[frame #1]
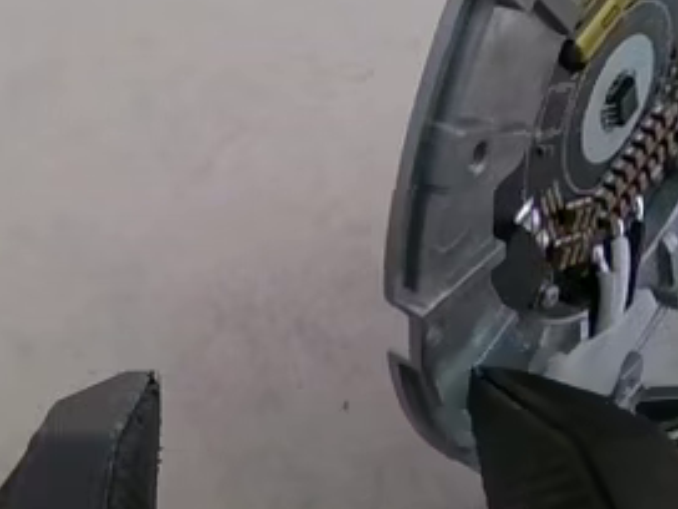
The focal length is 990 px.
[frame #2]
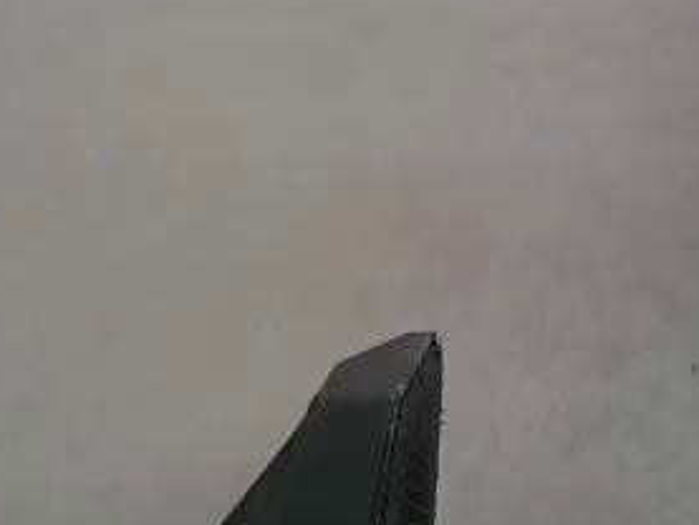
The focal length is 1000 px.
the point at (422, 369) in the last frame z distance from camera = 4 in
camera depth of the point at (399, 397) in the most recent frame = 3 in
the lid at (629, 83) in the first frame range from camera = 5 in
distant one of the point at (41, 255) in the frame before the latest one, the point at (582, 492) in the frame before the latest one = the point at (41, 255) in the frame before the latest one
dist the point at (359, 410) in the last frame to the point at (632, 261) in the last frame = 6 in
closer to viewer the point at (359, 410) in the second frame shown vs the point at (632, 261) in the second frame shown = the point at (359, 410) in the second frame shown
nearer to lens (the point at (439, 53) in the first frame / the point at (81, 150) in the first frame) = the point at (439, 53) in the first frame
